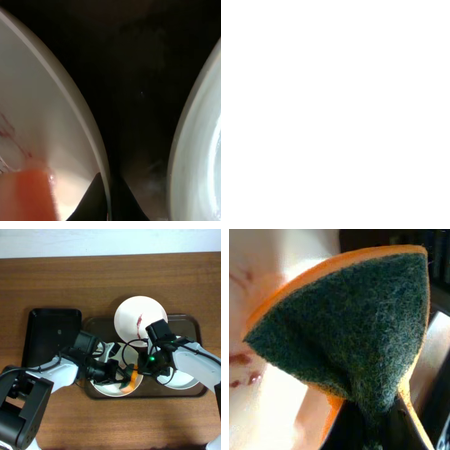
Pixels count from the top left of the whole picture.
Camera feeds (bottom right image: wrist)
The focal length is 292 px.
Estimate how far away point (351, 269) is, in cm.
7.8
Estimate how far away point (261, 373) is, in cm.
10.0
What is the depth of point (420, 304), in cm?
8.7
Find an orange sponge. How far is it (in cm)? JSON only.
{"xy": [348, 332], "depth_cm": 8.2}
